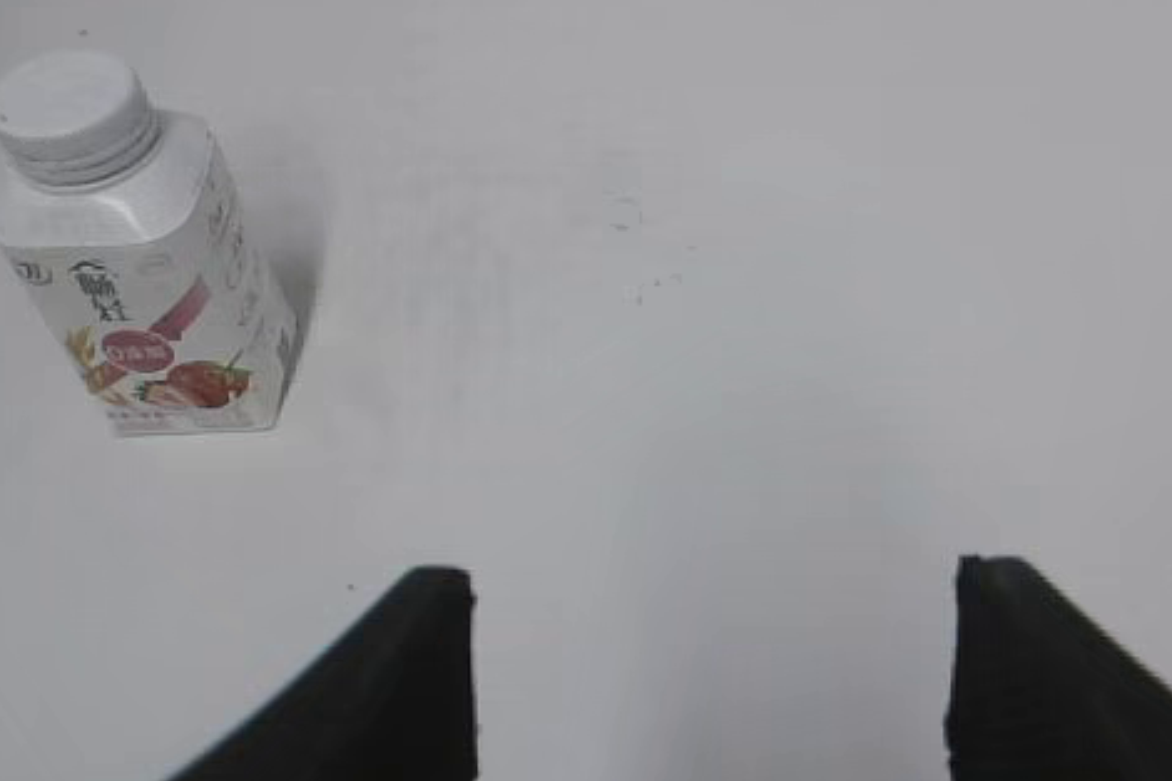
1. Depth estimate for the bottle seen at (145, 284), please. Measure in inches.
roughly 14.2 in
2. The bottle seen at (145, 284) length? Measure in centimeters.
roughly 13.5 cm
